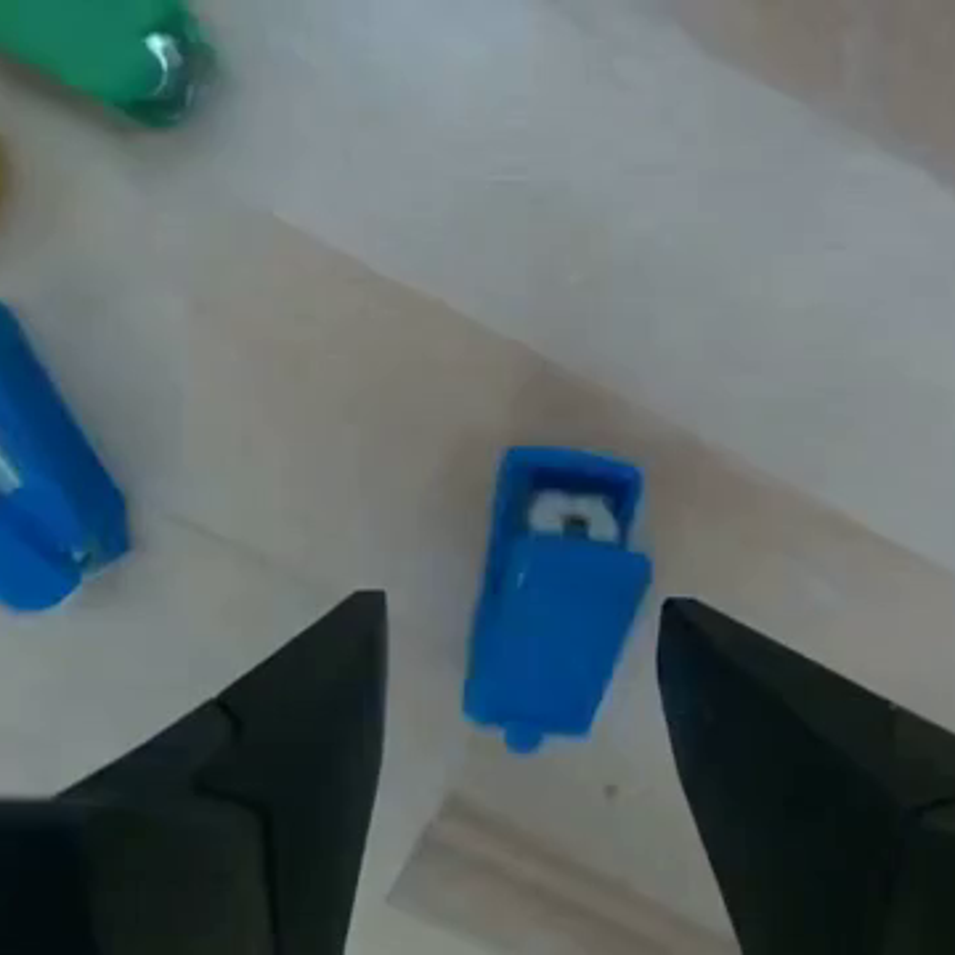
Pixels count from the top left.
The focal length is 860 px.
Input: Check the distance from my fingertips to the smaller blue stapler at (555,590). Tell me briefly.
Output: The smaller blue stapler at (555,590) is located 12 millimetres from the end effector's fingertips.
